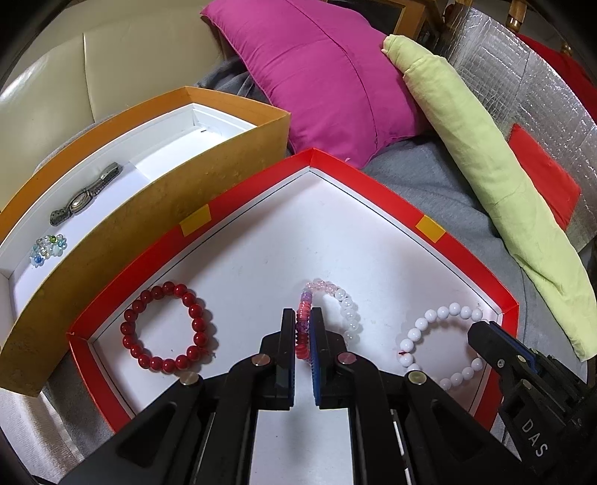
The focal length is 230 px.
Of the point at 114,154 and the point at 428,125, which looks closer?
the point at 114,154

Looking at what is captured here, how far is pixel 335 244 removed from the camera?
18.1cm

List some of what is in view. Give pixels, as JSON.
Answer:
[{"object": "pink bracelet", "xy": [339, 295]}]

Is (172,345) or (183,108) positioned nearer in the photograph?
(172,345)

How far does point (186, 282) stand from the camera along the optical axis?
14.5 cm

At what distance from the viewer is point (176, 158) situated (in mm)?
211

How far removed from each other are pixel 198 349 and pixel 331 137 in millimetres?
236

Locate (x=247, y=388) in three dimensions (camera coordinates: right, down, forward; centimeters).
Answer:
(-1.6, 4.3, 6.5)

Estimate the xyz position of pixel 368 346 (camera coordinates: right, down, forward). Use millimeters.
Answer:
(47, 60, 138)

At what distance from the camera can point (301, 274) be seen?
0.531 ft

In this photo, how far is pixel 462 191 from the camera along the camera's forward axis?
1.007 ft

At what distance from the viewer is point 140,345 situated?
0.116 metres

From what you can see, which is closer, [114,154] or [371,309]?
[371,309]

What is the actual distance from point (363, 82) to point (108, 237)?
1.033ft

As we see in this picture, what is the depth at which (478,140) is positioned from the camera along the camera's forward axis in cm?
21.6

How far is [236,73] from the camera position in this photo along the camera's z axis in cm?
28.8

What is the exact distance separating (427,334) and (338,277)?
0.083m
